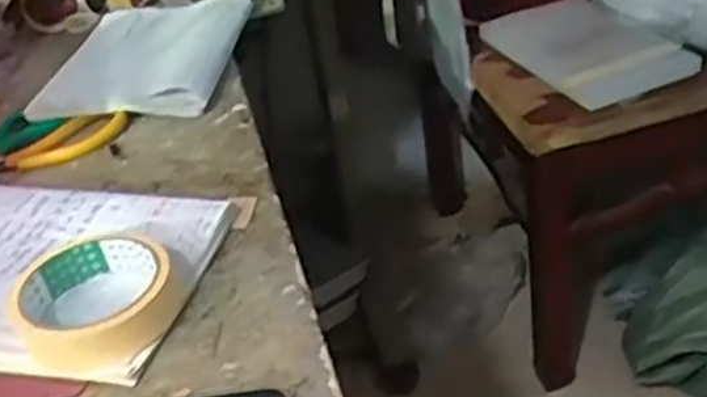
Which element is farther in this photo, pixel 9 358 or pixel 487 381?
pixel 487 381

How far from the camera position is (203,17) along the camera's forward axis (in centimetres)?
84.5

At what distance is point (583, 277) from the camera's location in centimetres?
137.7

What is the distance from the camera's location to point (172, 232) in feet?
1.935

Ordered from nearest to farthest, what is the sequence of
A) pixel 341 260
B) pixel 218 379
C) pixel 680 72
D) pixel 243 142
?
pixel 218 379
pixel 243 142
pixel 680 72
pixel 341 260

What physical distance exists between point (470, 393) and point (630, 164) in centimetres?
51.4

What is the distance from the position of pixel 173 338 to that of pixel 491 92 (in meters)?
0.768

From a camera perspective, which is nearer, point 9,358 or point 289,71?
point 9,358

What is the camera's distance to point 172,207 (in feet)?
2.001

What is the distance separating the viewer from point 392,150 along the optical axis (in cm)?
172.0

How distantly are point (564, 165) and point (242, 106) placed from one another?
0.514 metres

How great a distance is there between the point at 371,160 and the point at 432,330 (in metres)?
0.414

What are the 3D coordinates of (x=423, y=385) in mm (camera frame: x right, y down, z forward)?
(120, 323, 1504)

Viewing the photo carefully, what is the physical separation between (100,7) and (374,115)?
2.518 feet

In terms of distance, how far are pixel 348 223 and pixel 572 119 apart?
0.570 meters

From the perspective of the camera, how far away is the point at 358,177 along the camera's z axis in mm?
1772

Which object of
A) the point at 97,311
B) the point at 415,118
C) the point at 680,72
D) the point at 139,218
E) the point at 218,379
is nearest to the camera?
the point at 218,379

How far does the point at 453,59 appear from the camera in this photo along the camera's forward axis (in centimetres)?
127.9

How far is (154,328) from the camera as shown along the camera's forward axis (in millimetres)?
513

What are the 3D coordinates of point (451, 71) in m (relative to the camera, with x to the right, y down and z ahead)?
(0.147, -0.189, 1.311)

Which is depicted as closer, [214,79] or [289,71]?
[214,79]

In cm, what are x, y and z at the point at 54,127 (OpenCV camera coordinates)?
(-24.2, -5.7, 74.1)

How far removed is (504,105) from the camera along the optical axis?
1.167 m
